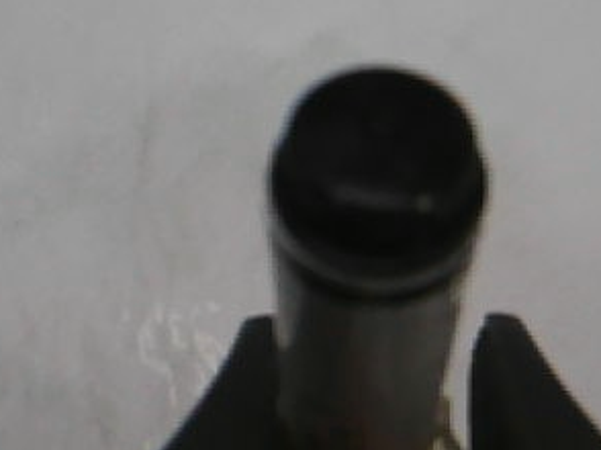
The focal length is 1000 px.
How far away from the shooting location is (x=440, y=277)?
0.250 ft

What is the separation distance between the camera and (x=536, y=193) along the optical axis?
19.2cm

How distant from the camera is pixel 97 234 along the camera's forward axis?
0.777ft

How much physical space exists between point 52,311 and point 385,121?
177 mm

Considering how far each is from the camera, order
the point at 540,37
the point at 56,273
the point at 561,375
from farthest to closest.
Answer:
the point at 56,273, the point at 540,37, the point at 561,375

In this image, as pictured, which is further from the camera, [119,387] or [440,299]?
[119,387]

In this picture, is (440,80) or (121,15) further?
(121,15)

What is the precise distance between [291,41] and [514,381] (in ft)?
0.489

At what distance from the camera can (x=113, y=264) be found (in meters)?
0.232

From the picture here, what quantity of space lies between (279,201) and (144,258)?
15.8 cm

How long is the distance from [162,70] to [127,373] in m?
0.073

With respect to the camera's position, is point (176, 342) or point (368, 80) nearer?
point (368, 80)

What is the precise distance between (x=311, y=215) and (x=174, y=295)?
15.3cm

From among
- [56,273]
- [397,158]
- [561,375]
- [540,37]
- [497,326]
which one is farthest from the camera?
[56,273]

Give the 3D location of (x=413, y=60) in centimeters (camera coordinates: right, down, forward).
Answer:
(2.5, -3.6, 21.5)

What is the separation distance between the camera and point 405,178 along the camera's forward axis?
2.79 inches

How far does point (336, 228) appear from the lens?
0.073 metres

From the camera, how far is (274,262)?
0.083 metres

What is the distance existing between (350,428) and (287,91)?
0.141 meters

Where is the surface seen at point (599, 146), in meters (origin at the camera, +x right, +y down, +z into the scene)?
(0.058, -0.015, 0.189)

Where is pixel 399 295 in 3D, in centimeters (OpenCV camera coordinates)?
(0.8, 0.5, 7.7)

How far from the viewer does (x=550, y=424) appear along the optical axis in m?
0.086

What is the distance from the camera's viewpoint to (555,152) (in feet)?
0.633
